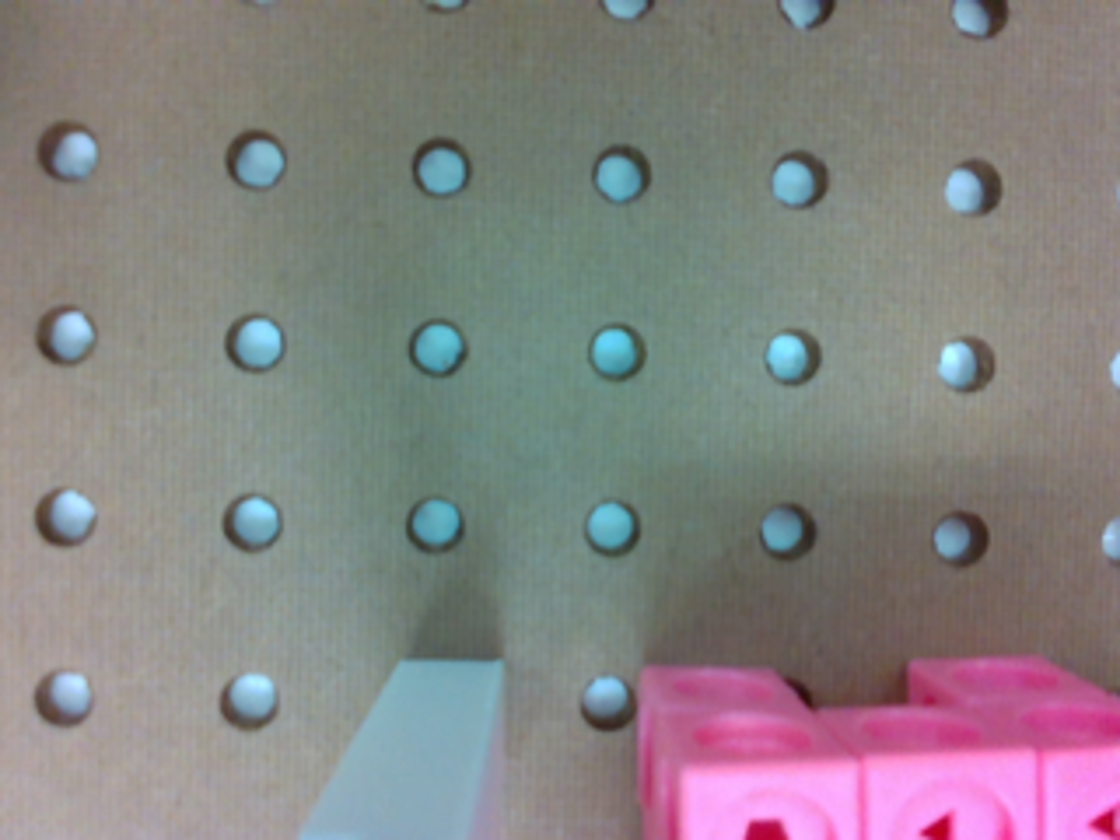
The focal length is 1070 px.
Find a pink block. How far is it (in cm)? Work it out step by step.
Position in the image: (946, 778)
Opposite edges: (862, 773), (1034, 773)
Size in pixels = 1034 - 862 = 172 px
Actual size ≈ 1.9 cm
Distance = focal length * actual size / size in pixels = 1070 * 1.9 / 172 = 11.8 cm
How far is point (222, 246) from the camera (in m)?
0.150
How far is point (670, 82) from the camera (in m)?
0.153
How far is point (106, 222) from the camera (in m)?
0.149
